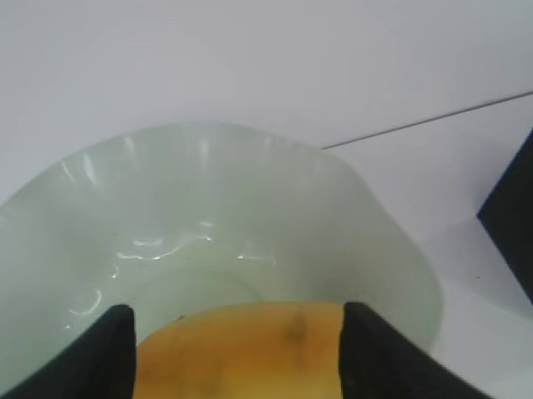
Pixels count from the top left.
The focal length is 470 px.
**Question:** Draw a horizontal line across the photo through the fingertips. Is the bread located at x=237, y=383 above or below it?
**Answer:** below

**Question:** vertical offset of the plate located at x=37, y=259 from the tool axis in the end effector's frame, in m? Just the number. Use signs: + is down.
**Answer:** 0.031

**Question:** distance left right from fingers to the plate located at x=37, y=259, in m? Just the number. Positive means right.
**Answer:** -0.096

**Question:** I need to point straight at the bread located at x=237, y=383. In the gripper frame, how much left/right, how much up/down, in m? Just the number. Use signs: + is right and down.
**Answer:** (0.001, 0.044)

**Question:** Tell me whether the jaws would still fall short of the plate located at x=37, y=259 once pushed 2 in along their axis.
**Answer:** yes

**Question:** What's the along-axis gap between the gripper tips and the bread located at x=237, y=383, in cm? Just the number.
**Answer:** 3.4

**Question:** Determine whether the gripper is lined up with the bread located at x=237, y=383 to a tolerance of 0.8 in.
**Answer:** no

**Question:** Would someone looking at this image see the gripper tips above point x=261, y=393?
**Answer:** yes

